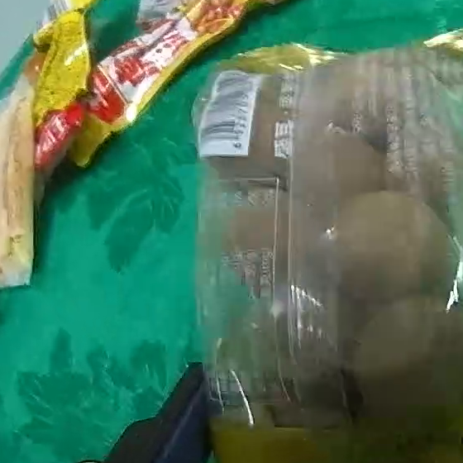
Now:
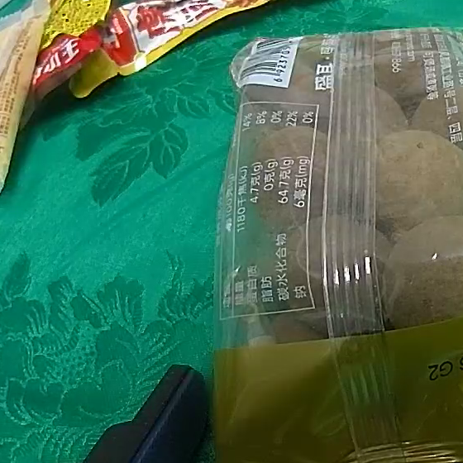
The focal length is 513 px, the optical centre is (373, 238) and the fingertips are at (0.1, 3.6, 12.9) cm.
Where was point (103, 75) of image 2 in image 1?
[98, 138]
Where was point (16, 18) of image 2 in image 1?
[6, 104]
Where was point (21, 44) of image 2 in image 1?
[15, 131]
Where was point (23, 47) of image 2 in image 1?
[17, 134]
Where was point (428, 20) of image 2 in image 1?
out of view
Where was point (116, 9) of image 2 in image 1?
[95, 68]
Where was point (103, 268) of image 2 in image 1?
[130, 333]
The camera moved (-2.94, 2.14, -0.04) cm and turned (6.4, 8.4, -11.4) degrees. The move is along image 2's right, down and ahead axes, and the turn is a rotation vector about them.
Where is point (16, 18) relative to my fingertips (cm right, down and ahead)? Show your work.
Match in image 1: (6, 104)
Lens distortion: too large to triangulate
Depth by eye ≈ 18.8 cm
Right of the camera ≈ -17.4 cm
Down from the camera ≈ -10.7 cm
Offset = (right, down, depth) - fingertips = (-17.4, -10.7, 18.8) - (0.1, 3.6, 12.9) = (-17.5, -14.3, 5.9) cm
Is that point where the fingertips would close? no
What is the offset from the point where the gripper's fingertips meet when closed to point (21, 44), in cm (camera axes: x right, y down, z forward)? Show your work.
Match in image 1: (15, 131)
Lens distortion: too large to triangulate
Depth by eye ≈ 18.1 cm
Right of the camera ≈ -16.0 cm
Down from the camera ≈ -8.9 cm
Offset = (right, down, depth) - fingertips = (-16.0, -8.9, 18.1) - (0.1, 3.6, 12.9) = (-16.1, -12.5, 5.2) cm
Is that point where the fingertips would close? no
